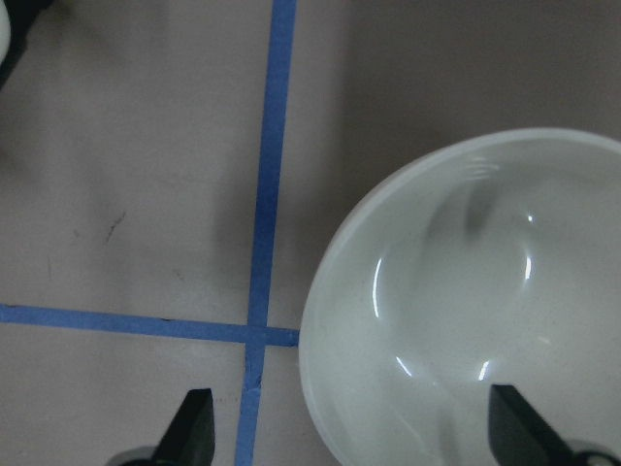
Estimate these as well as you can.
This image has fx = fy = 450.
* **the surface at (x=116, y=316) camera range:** 0.22 m
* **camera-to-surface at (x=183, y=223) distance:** 0.21 m
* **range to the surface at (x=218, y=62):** 0.19 m
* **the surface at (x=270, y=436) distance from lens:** 0.25 m
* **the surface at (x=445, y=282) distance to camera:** 0.22 m
